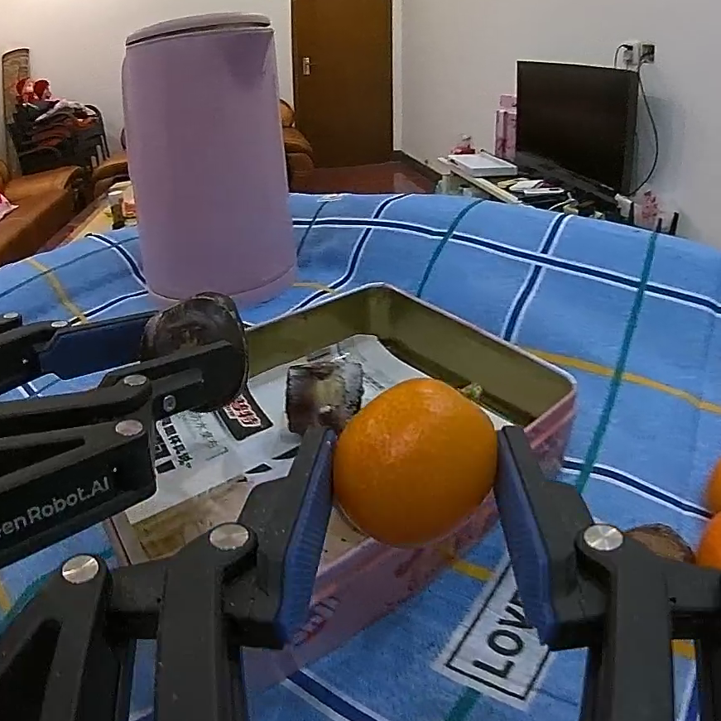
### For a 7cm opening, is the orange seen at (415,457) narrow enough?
yes

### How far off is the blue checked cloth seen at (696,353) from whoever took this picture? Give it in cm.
29.3cm

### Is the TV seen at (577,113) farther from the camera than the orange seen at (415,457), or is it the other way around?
the TV

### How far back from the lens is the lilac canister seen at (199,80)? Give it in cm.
30.7cm

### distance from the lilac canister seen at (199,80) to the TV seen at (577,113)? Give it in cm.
174.2cm

